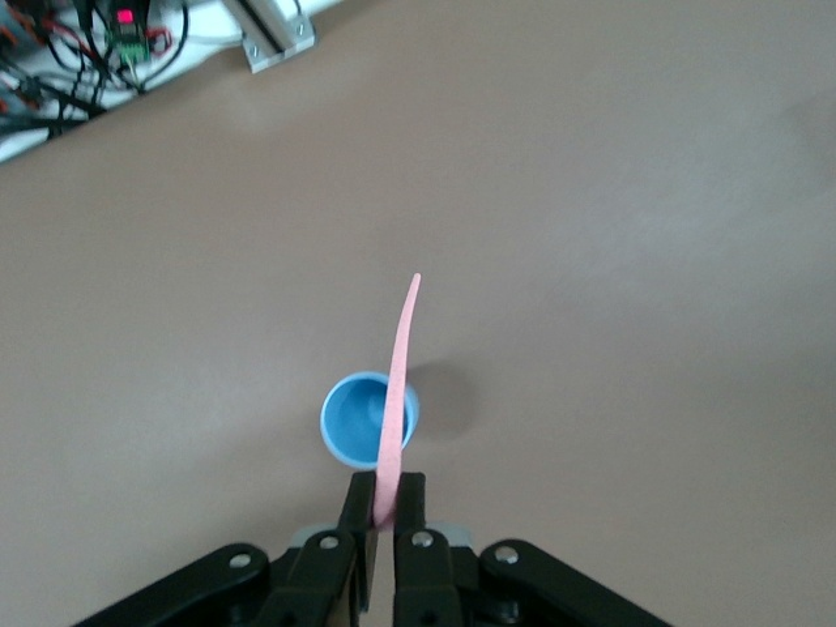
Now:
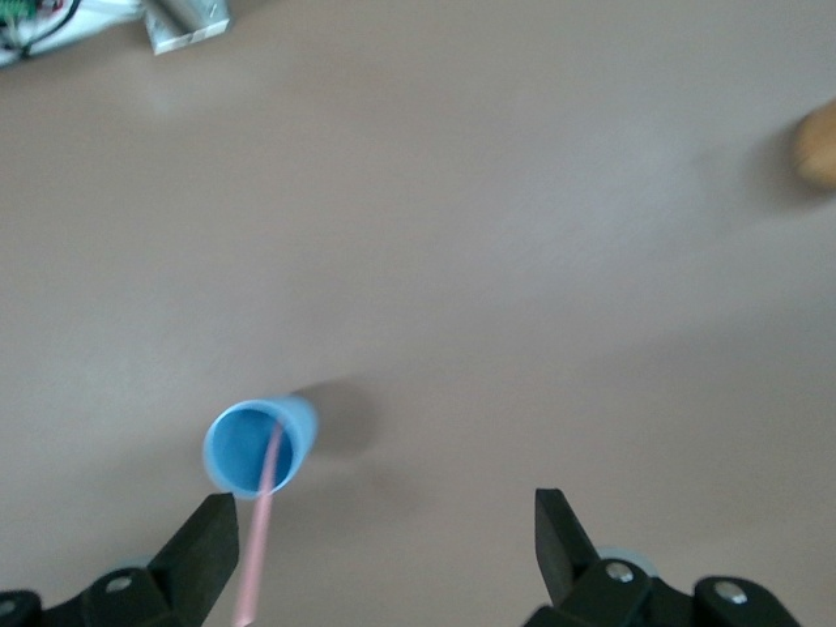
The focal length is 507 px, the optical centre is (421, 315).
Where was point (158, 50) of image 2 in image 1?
[255, 69]
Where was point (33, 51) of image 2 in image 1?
[147, 87]
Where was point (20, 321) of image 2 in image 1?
[139, 325]
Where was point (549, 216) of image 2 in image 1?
[636, 183]
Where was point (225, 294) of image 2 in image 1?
[323, 285]
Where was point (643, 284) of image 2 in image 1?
[743, 242]
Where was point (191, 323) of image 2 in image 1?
[292, 315]
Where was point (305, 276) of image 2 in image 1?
[398, 262]
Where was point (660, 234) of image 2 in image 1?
[756, 190]
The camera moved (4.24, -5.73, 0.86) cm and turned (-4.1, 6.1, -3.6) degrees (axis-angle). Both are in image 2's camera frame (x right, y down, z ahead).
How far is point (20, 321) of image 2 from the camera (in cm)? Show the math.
Same point in image 1: (139, 325)
Lens distortion: small
Corrected for the turn = (139, 325) rotated by (4.1, -6.1, 3.6) degrees = (64, 267)
Parallax in y = 267 − 321 = -54 px
Pixels from centre = 267 − 315 = -48 px
Depth = (focal length × move down − pixels from centre × move ahead) ÷ parallax = (507 × (-5.73) − (-48) × 0.86) ÷ (-54) = (-2905.11 − (-41.28)) ÷ (-54) = -2863.83 ÷ (-54) = 53.0 cm
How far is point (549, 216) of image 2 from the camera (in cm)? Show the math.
Same point in image 1: (636, 183)
Lens distortion: small
Corrected for the turn = (636, 183) rotated by (4.1, -6.1, 3.6) degrees = (587, 161)
Parallax in y = 161 − 216 = -55 px
Pixels from centre = 161 − 315 = -154 px
Depth = (focal length × move down − pixels from centre × move ahead) ÷ parallax = (507 × (-5.73) − (-154) × 0.86) ÷ (-55) = (-2905.11 − (-132.44)) ÷ (-55) = -2772.67 ÷ (-55) = 50.4 cm
